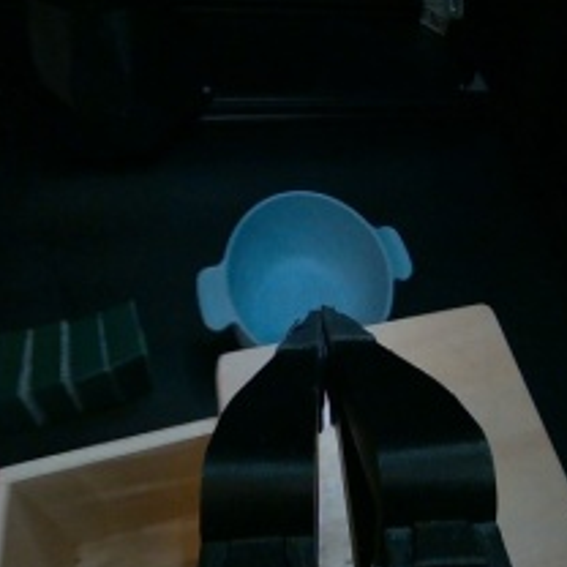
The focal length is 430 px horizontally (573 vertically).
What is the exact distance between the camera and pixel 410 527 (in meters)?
0.070

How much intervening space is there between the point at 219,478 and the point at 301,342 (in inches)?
1.86

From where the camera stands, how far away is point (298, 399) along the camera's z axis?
0.089m

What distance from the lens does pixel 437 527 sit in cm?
7.0

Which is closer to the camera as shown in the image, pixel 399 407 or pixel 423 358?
pixel 399 407

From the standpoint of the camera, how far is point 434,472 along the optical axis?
0.070 m

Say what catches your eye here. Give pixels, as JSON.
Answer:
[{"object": "blue-grey bowl", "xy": [306, 260]}]

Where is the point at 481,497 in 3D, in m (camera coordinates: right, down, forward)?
(0.033, 0.027, 0.070)

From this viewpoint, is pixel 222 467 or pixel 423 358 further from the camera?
pixel 423 358

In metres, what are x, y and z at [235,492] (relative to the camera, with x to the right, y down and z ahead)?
(-0.008, 0.026, 0.071)

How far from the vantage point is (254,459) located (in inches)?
2.87

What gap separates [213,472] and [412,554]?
0.112 feet

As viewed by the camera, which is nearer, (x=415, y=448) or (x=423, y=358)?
(x=415, y=448)

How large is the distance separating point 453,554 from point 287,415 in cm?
3.4

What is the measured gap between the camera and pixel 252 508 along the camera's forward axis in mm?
71

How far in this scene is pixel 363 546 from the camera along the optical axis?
10.0 centimetres

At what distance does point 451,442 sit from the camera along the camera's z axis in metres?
0.072
